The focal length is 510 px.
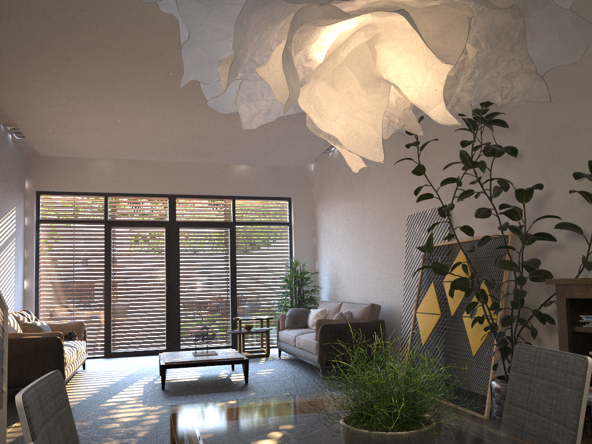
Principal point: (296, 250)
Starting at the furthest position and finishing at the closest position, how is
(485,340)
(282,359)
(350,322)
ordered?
(282,359) → (350,322) → (485,340)

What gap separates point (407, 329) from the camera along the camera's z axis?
244 inches

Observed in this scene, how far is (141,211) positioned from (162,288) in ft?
4.77

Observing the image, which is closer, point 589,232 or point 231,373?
point 589,232

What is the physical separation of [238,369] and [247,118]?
6205mm

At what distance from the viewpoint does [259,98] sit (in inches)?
61.0

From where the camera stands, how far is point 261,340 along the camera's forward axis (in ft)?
30.8

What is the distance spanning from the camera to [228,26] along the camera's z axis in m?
1.21

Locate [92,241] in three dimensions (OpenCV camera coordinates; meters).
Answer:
(-3.60, -0.15, 9.06)

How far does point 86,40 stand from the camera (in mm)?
4618

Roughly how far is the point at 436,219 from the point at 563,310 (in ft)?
7.87

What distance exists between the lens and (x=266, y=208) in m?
9.99

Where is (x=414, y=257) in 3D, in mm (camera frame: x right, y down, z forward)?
(1432, 89, 6171)

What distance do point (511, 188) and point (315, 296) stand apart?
18.8 feet

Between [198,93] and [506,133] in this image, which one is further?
[198,93]

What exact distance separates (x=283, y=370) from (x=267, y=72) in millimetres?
6232

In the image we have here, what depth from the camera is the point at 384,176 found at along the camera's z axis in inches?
280

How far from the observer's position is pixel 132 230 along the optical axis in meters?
9.26

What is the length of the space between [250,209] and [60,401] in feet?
27.7

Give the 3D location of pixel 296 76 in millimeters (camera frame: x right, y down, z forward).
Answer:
(1, -381, 1121)

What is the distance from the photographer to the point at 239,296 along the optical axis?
31.9 ft

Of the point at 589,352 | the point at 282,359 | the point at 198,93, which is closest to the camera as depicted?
the point at 589,352

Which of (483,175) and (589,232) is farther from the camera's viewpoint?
(483,175)
